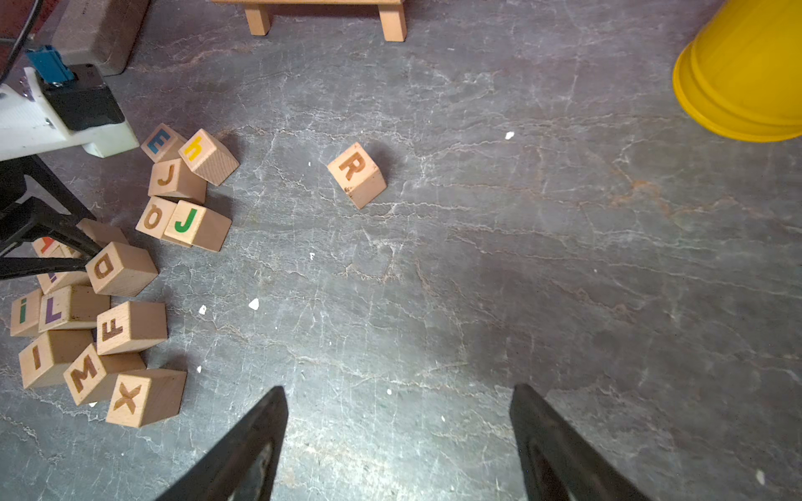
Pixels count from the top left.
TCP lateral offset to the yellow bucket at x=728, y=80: 0.203 meters right
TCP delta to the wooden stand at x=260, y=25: 0.146 meters left, then 0.149 meters up, then 0.298 meters forward
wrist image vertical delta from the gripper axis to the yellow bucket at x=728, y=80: 0.095 meters up
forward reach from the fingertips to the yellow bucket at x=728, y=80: 0.136 meters
